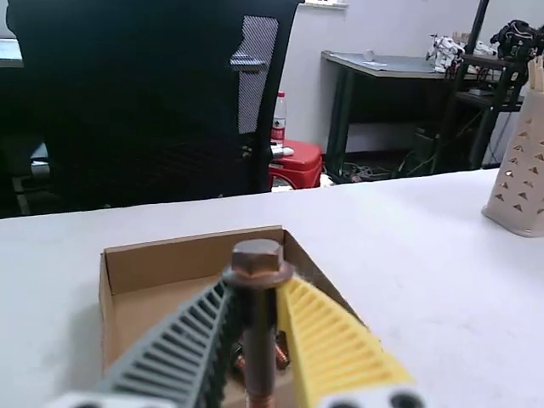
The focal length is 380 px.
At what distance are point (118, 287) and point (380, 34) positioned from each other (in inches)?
88.95

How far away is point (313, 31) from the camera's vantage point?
2.048 m

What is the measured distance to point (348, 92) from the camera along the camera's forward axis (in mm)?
2104

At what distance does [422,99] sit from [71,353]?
8.077ft

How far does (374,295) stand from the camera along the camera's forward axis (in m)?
0.363

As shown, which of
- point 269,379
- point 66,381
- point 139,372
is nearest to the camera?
point 139,372

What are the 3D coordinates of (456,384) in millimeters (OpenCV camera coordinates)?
(141, 137, 295)

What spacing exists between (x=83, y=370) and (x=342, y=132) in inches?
81.15

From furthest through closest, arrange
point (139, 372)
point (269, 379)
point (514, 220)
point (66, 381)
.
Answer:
point (514, 220), point (66, 381), point (269, 379), point (139, 372)

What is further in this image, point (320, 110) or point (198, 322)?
point (320, 110)

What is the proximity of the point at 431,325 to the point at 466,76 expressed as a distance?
5.812 ft

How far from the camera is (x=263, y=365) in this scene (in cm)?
12.7

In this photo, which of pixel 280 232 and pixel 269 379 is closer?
pixel 269 379

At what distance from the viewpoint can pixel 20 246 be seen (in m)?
0.335

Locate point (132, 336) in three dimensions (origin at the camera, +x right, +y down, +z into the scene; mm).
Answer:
(-98, 91, 269)

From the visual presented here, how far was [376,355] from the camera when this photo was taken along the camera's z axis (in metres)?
0.088

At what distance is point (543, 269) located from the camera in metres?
0.458

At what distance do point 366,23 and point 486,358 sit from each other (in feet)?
7.080

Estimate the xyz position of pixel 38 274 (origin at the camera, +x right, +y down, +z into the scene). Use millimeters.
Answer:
(-188, 56, 310)

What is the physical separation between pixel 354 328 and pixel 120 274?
251 millimetres

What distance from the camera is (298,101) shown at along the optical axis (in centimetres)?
220.4

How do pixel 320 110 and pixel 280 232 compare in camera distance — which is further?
pixel 320 110

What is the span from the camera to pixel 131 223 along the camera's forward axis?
0.390 metres
